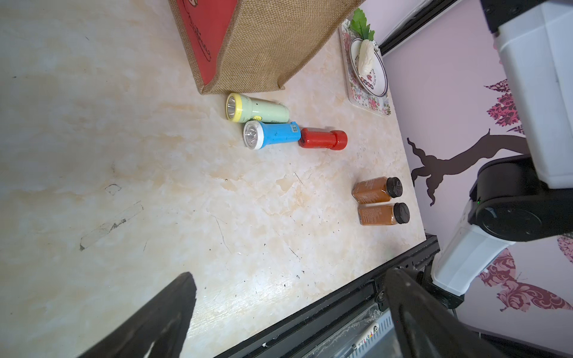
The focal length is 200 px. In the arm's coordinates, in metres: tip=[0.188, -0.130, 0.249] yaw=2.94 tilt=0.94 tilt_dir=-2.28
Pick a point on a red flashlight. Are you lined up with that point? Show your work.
Red flashlight: pixel (333, 139)
Going straight down, the gripper lands at: (195, 255)
Gap right in the picture ≈ 0.258 m
Gap up in the picture ≈ 0.225 m
Picture right, in the arm's axes = (cos(yaw), sin(yaw)) = (cos(2.94), sin(2.94)) = (-0.980, 0.200)
Picture up, in the arm's axes = (-sin(yaw), cos(yaw)) = (-0.200, -0.980)
Move = gap right · picture right + gap up · picture up = 0.258 · (-0.980, 0.200) + 0.225 · (-0.200, -0.980) = (-0.298, -0.169) m
New position = tip + move = (0.188, -0.130) + (-0.298, -0.169) = (-0.110, -0.299) m
Length of the move = √((-0.298)² + (-0.169)²) = 0.343 m
Lined up (within 0.02 m)? 0.343 ≥ 0.02, so no
